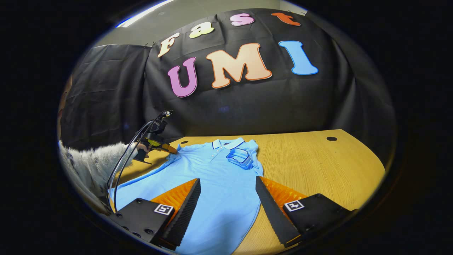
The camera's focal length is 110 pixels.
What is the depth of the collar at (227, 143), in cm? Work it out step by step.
Real span: about 15.0 cm
Edges: (212, 145), (242, 143)
Apparent span = sqrt((242 - 212)^2 + (145 - 143)^2) = 30 px
Distance from the camera = focal length * real span / apparent span = 110 * 15.0 / 30 = 55.0 cm
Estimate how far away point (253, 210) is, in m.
0.16
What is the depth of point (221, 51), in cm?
56.2
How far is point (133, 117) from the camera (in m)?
0.74
